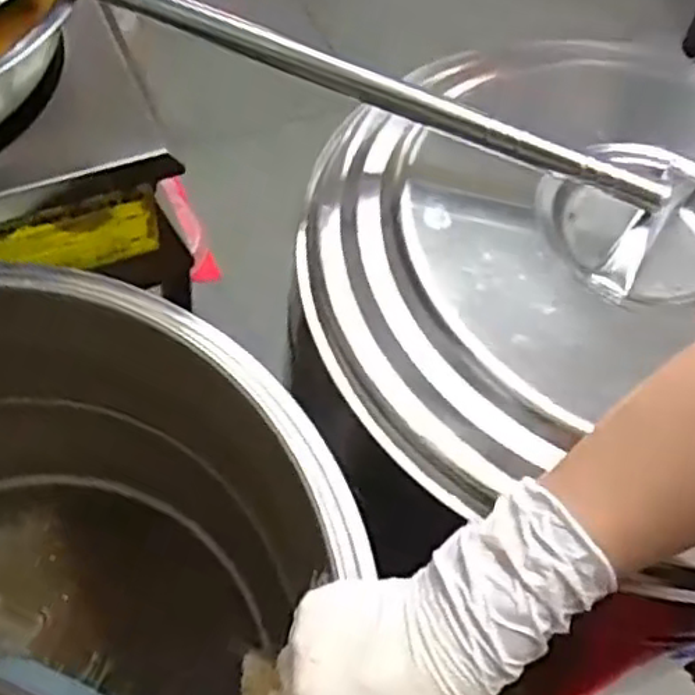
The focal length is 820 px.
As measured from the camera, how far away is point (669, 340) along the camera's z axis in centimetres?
48.7

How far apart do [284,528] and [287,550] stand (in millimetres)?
16

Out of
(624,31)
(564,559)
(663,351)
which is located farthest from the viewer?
(624,31)

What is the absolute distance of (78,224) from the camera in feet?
2.02

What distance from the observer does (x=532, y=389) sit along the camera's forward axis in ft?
1.55

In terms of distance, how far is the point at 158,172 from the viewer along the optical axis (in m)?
0.60

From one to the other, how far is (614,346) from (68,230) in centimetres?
40.1

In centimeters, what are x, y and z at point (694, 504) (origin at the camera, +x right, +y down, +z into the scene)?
(14.1, 6.3, 34.9)

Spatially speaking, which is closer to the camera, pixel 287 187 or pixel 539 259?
pixel 539 259

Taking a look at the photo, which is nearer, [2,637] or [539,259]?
[539,259]

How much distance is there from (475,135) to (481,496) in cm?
22.0

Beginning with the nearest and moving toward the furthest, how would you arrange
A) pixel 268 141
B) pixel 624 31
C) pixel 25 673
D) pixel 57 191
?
1. pixel 25 673
2. pixel 57 191
3. pixel 268 141
4. pixel 624 31

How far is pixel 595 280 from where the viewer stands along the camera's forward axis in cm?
50.7

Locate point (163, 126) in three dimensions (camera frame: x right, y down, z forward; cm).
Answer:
(-27.7, -33.4, 120.1)

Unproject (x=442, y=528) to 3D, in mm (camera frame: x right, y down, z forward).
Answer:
(51, 98, 460)

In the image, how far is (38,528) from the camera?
30.41 inches

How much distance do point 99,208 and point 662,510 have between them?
442 mm

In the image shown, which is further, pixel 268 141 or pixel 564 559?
pixel 268 141

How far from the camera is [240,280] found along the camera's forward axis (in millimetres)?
1327

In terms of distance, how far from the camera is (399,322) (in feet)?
1.61

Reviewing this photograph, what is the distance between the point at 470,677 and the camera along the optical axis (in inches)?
14.23

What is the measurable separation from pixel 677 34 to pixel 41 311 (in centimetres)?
237.7

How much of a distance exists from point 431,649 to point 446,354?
170 millimetres
